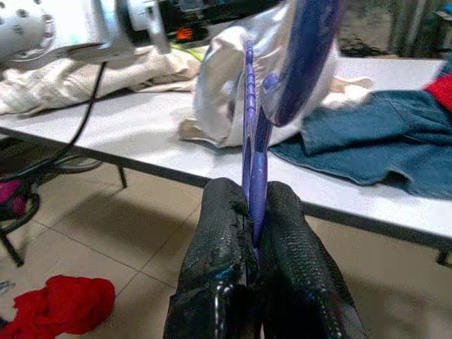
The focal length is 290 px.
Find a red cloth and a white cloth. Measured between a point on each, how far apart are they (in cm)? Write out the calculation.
Red cloth: at (71, 305), depth: about 91.9 cm
White cloth: at (63, 84), depth: about 52.2 cm
Gap across the image: about 63.2 cm
Depth gap = 91.9 - 52.2 = 39.7 cm
Total distance = sqrt(gap across the image^2 + depth gap^2) = sqrt(63.2^2 + 39.7^2) = 74.6 cm
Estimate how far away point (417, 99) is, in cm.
36.0
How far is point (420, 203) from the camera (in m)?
0.254
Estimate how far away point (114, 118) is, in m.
0.478
